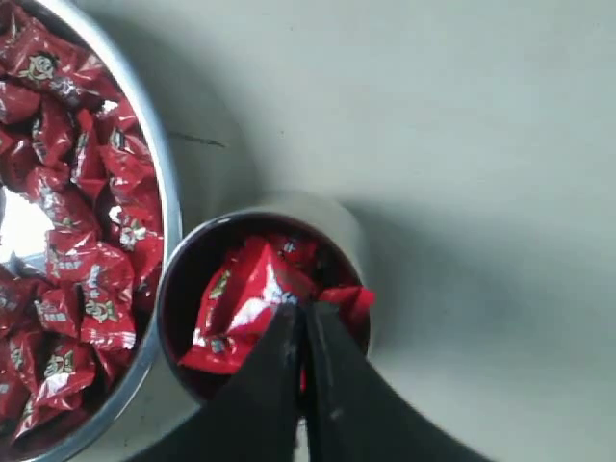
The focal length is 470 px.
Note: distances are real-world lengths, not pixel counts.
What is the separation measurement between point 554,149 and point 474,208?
4.0cm

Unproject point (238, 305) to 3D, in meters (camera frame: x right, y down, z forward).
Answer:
(-0.021, 0.029, 0.147)

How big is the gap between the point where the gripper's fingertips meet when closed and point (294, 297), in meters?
0.020

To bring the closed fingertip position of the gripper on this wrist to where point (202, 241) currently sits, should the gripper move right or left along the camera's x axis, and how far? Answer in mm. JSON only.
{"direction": "left", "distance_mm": 32}

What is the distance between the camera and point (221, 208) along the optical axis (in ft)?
0.734

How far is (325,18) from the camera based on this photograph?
209 millimetres

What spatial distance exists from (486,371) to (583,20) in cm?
15.1

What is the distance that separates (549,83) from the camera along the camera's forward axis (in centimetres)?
19.6

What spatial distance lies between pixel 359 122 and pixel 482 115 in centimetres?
5.2

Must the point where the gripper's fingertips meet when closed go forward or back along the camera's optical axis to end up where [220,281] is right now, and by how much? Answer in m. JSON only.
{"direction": "forward", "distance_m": 0.030}

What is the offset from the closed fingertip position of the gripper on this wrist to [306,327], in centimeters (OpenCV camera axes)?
(0.1, -0.7, -1.9)

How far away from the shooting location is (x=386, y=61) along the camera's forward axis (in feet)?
0.677

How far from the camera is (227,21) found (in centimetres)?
21.7

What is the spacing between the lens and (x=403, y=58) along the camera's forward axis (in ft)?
0.672

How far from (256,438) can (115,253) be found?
0.157m

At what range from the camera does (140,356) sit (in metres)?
0.194

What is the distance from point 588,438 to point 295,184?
167mm

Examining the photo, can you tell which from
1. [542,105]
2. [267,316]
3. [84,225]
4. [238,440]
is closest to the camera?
[238,440]

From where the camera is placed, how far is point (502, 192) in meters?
0.202

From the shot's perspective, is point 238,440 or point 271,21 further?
point 271,21

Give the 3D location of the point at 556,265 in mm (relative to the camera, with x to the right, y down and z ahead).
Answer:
(105, 23, 201)

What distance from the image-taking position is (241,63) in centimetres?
21.7

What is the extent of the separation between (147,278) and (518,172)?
0.164 m

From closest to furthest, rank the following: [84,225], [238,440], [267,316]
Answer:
1. [238,440]
2. [267,316]
3. [84,225]

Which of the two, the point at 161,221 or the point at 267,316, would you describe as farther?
the point at 161,221

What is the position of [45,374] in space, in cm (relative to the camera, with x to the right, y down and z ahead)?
(-11.7, 7.4, 21.5)
